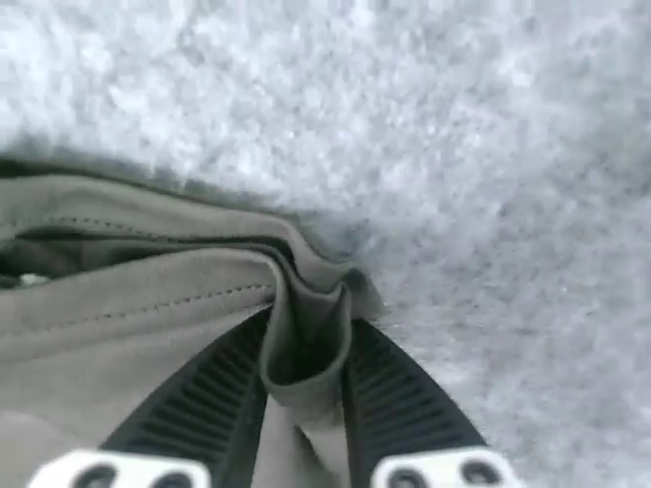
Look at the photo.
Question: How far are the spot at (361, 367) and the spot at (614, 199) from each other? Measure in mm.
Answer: 79 mm

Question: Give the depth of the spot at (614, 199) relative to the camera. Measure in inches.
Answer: 4.7 in

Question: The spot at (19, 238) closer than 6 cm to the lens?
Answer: no

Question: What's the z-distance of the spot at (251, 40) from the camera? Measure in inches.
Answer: 4.5 in

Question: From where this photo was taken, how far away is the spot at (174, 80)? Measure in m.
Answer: 0.119 m

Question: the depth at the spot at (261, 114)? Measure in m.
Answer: 0.121 m

